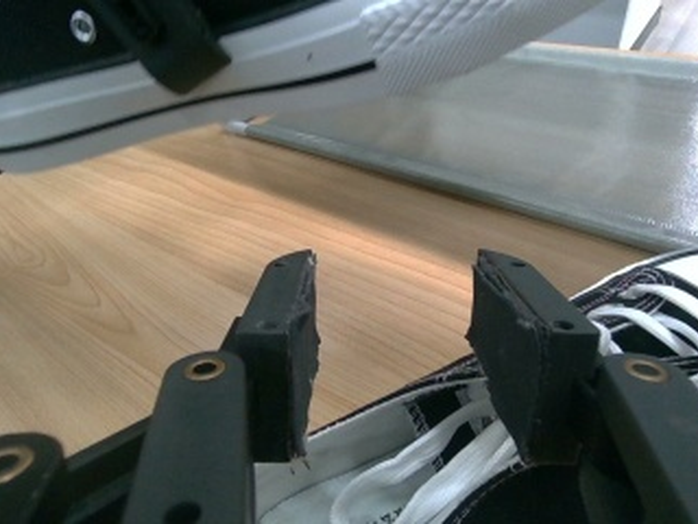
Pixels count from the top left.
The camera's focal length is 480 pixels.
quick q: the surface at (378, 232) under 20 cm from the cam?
No.

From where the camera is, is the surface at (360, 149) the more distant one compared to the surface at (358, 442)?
Yes.

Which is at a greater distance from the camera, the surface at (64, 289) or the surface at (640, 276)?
surface at (64, 289)

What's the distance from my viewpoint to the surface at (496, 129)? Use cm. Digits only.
37.9

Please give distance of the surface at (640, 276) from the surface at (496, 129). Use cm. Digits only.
21.5

